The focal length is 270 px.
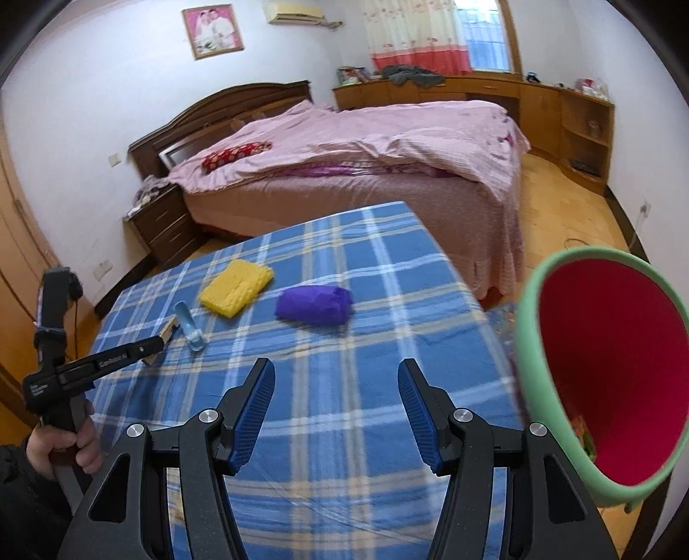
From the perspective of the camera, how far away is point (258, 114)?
6.599 feet

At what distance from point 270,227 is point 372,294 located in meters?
1.04

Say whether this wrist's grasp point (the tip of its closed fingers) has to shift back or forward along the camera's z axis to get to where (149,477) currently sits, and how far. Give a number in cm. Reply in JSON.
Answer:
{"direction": "back", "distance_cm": 8.2}

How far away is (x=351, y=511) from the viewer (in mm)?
120

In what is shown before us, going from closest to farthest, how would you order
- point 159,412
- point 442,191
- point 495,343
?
point 495,343 < point 159,412 < point 442,191

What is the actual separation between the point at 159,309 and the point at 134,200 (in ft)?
5.86

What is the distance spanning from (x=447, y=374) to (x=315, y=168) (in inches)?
35.22

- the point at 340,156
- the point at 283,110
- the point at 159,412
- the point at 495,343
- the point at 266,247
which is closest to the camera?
the point at 495,343

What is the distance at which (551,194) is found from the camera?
1.34 m

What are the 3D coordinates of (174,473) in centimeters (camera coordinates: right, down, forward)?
(-13.6, 14.8, 15.2)

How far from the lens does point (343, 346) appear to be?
0.21 meters

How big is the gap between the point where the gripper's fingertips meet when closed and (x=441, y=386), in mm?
84

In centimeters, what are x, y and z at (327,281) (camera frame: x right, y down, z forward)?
(-1.1, -1.4, 27.8)

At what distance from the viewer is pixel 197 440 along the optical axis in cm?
6.1

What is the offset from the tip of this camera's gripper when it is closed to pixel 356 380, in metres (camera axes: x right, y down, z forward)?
(0.012, 0.026, 0.060)

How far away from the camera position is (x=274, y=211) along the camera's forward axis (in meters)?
1.08

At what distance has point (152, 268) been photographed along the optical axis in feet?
5.80

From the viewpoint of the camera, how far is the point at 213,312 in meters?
0.29

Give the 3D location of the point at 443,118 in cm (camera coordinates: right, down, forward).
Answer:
(52.8, -88.7, 104.8)

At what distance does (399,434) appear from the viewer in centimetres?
15.2

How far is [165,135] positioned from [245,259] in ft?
6.67

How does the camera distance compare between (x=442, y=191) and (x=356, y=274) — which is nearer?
(x=356, y=274)

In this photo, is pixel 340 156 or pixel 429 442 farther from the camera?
pixel 340 156

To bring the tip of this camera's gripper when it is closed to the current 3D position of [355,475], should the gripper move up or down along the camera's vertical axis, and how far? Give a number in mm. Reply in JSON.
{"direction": "down", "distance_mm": 75}

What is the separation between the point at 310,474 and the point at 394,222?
0.30 m

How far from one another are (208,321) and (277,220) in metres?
0.92

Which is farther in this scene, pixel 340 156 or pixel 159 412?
pixel 340 156
